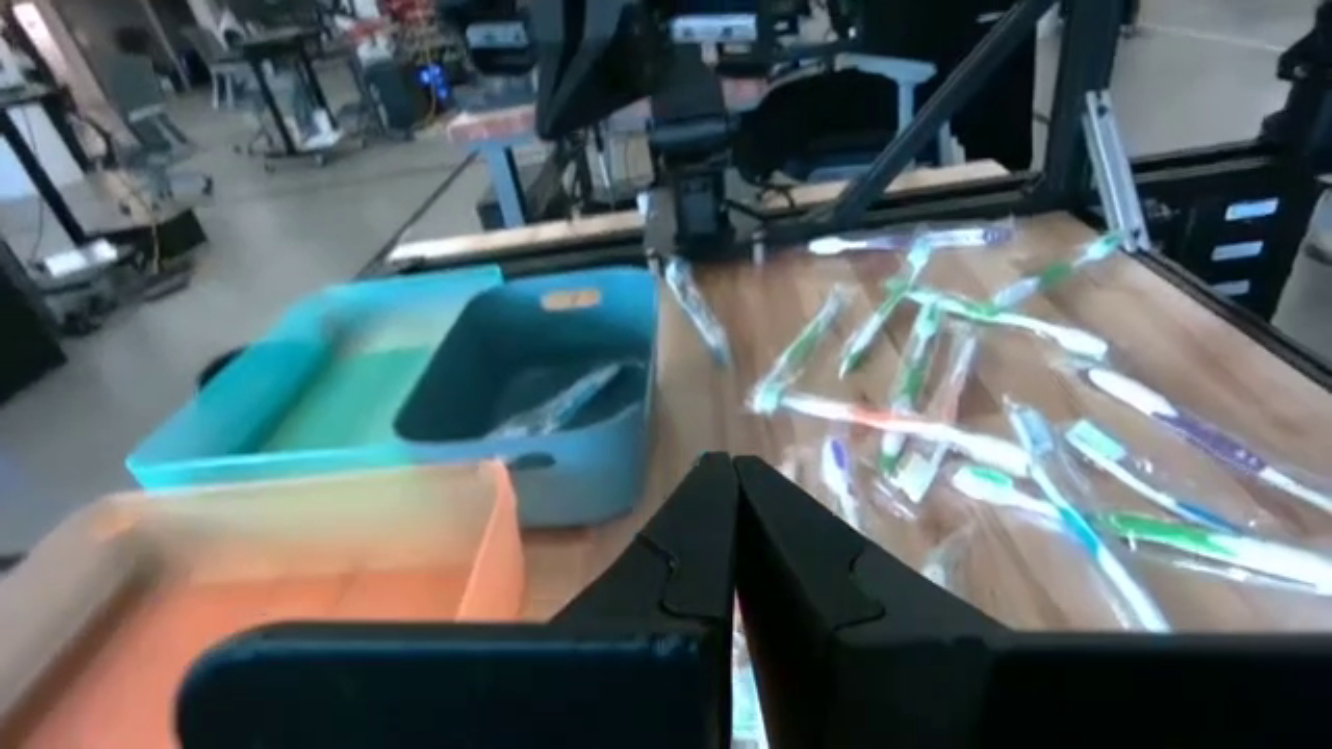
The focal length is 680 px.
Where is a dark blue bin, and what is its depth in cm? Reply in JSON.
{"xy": [552, 325], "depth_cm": 53.4}
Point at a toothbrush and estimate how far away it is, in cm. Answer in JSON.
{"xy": [1108, 381], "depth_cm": 42.8}
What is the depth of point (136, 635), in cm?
37.6
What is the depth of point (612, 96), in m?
0.35
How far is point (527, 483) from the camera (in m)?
0.37
